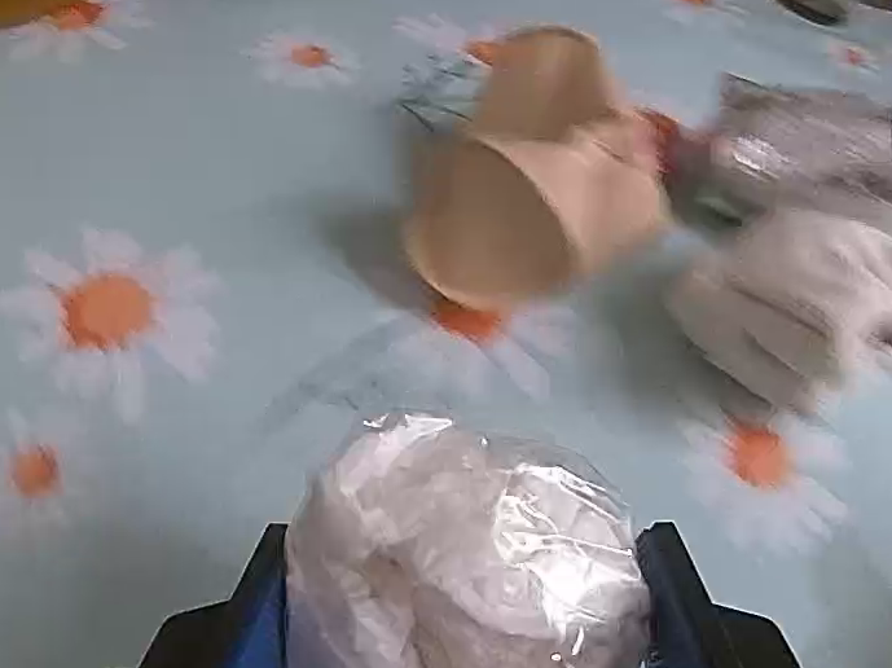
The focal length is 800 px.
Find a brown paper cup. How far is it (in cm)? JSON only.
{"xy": [532, 207], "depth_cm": 19.7}
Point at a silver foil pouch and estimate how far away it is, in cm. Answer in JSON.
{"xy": [817, 136], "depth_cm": 24.2}
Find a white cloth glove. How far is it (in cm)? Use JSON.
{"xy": [804, 304], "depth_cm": 19.5}
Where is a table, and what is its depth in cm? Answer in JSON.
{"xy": [163, 155], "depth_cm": 24.5}
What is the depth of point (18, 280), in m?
0.206
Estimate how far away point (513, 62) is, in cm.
24.0
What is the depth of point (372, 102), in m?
0.281
